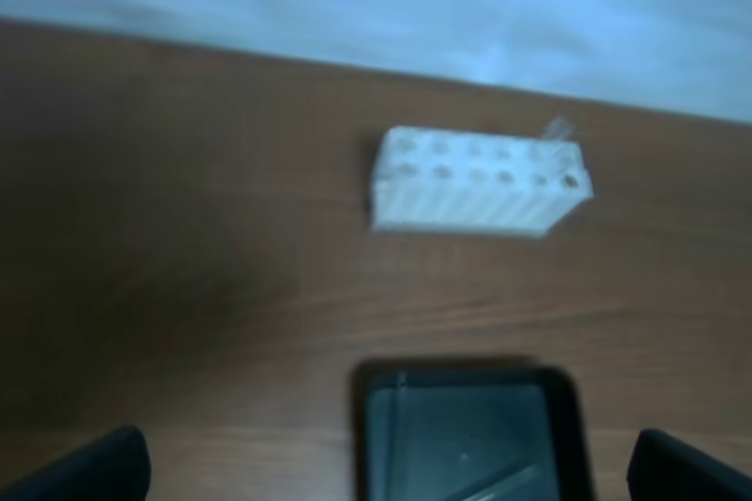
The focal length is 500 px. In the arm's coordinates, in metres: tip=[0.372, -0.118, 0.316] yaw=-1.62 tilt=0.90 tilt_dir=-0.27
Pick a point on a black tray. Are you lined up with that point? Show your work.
Black tray: at (476, 475)
Going straight down, the gripper lands at: (298, 476)
Error right in the picture ≈ 0.148 m
Error up in the picture ≈ 0.006 m
Picture right, in the arm's axes = (cos(yaw), sin(yaw)) = (cos(-1.62), sin(-1.62)) = (-0.049, -0.999)
Picture up, in the arm's axes = (-sin(yaw), cos(yaw)) = (0.999, -0.049)
Move = error right × picture right + error up × picture up = 0.148 × (-0.049, -0.999) + 0.006 × (0.999, -0.049) = (-0.001, -0.148) m
New position = tip + move = (0.372, -0.118) + (-0.001, -0.148) = (0.371, -0.266) m
Length of the move = √((-0.001)² + (-0.148)²) = 0.148 m
Lined up (within 0.02 m)? 0.148 ≥ 0.02, so no
